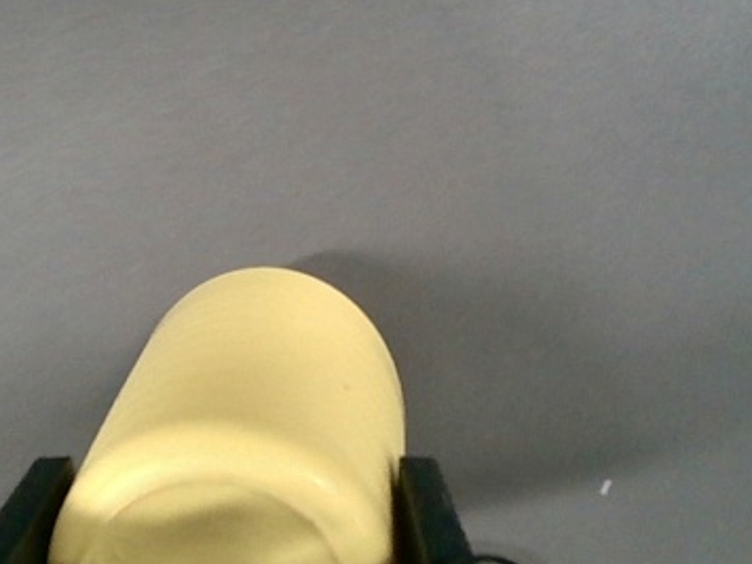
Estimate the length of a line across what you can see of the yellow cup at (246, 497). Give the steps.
Physical size ~ 5.1 cm
Edges: (72, 488), (391, 505)
Size in pixels = sqrt((391 - 72)**2 + (505 - 488)**2) = 319 px
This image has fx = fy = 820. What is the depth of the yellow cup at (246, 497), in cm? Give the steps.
Distance = focal length * physical size / size in pixels = 820 * 5.1 / 319 = 13.1 cm
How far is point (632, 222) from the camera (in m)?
0.219
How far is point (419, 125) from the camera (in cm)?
22.1
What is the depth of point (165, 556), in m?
0.123
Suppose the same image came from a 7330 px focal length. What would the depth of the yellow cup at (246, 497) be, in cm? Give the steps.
Distance = focal length * physical size / size in pixels = 7330 * 5.1 / 319 = 117.2 cm
